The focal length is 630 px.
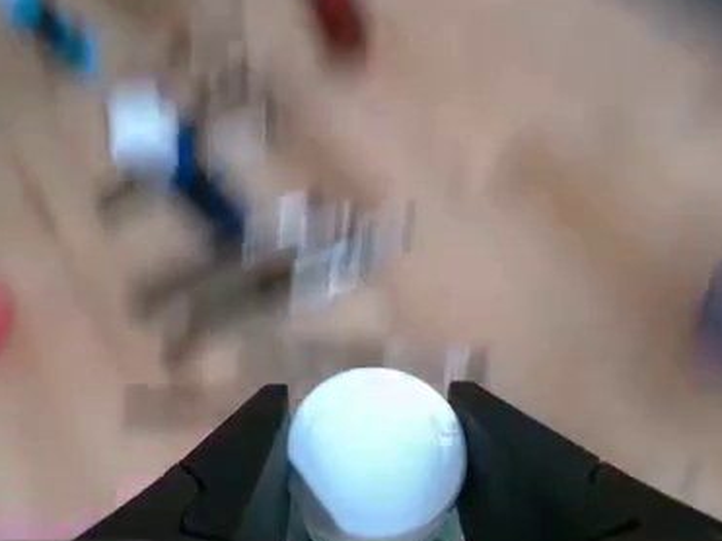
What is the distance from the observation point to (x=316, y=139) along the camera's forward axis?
387mm

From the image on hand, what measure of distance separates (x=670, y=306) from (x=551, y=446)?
0.828 feet

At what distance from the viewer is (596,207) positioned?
1.073ft

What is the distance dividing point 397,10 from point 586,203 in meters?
0.177

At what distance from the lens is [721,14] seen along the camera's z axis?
0.346 meters

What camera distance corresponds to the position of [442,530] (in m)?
0.104

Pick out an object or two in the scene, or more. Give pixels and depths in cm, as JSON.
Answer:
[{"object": "white-capped paint bottle", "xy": [376, 458], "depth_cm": 9.6}]

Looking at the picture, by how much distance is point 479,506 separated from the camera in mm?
86

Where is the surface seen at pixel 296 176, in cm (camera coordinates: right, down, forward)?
(-3.9, -5.7, 38.1)

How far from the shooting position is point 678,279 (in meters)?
0.306

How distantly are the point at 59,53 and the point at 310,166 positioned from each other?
224mm

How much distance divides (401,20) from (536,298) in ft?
0.657

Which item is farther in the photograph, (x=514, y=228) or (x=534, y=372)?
(x=514, y=228)

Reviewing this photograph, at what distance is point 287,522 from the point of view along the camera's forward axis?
0.299 feet

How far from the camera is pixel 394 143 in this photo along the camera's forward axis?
1.219ft

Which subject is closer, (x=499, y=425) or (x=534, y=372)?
(x=499, y=425)

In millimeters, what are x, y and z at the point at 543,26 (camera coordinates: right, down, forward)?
(104, -140, 374)

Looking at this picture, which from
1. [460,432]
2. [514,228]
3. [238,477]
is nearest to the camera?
[238,477]
